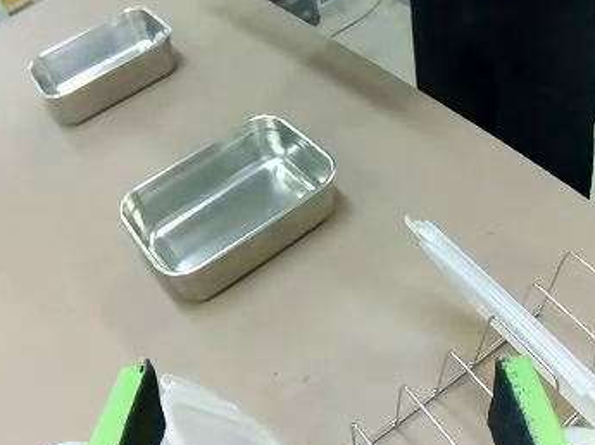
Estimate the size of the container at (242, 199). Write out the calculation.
Actual span ≈ 19.1 cm
Opposite edges: (147, 260), (317, 147)
Apparent span = √((317 - 147)² + (260 - 147)²) = 204 px
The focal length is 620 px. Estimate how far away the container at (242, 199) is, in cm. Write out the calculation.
Depth = focal length · actual span / apparent span = 620 · 19.1 / 204 = 58.0 cm
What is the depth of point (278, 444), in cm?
44.1
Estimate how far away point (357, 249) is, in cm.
55.5
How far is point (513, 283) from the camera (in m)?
0.497
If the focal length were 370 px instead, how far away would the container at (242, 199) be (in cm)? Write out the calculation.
Depth = focal length · actual span / apparent span = 370 · 19.1 / 204 = 34.6 cm
